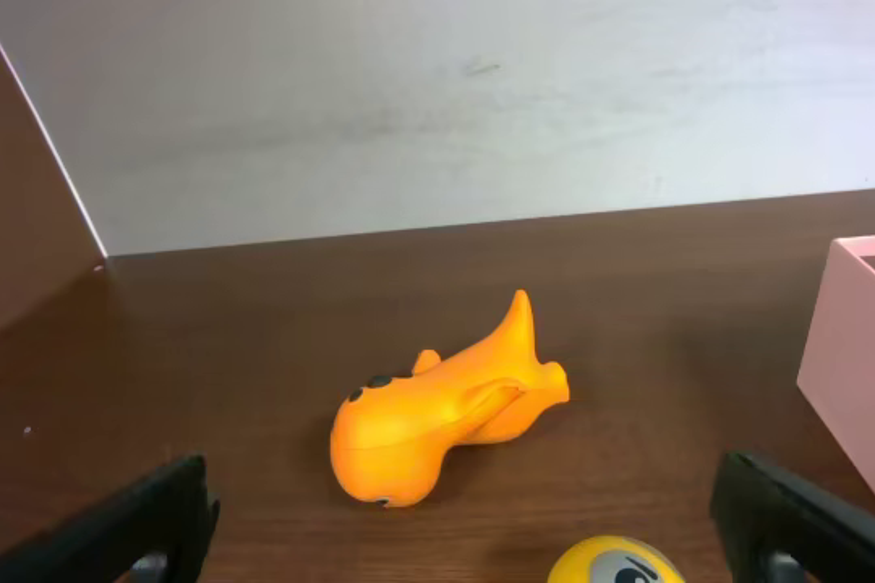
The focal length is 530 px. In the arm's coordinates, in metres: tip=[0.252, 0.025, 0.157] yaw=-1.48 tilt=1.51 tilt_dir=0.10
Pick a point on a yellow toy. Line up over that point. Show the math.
Yellow toy: pixel (472, 399)
Going straight down, the gripper lands: below the picture
Gap right in the picture ≈ -0.011 m
Gap up in the picture ≈ 0.151 m
Picture right, in the arm's axes = (cos(yaw), sin(yaw)) = (cos(-1.48), sin(-1.48)) = (0.091, -0.996)
Picture up, in the arm's axes = (-sin(yaw), cos(yaw)) = (0.996, 0.091)
Move = gap right · picture right + gap up · picture up = -0.011 · (0.091, -0.996) + 0.151 · (0.996, 0.091) = (0.149, 0.025) m
New position = tip + move = (0.252, 0.025) + (0.149, 0.025) = (0.401, 0.050) m
Length of the move = √(0.149² + 0.025²) = 0.151 m
Lined up to begin with (within 0.02 m)? 0.151 ≥ 0.02, so no
